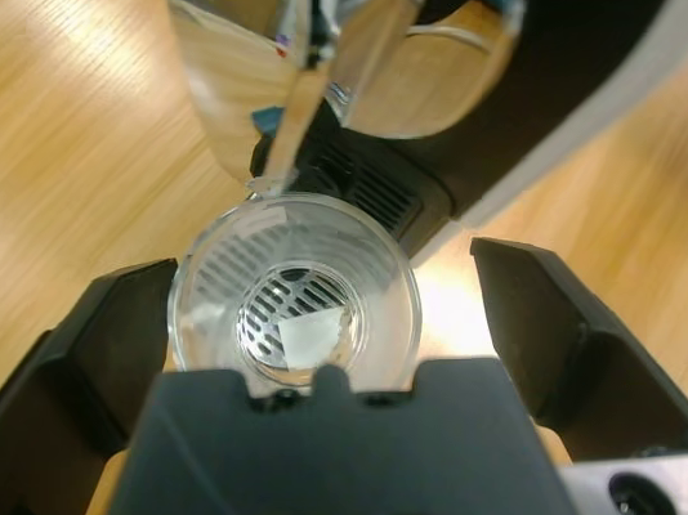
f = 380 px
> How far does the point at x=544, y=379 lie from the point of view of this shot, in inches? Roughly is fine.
About 3 inches
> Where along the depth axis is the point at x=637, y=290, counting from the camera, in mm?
About 237 millimetres
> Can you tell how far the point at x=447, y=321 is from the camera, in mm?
About 221 millimetres
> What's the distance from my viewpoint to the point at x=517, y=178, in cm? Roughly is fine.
About 9 centimetres
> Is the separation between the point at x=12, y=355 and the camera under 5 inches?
No
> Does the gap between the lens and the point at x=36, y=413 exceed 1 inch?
Yes
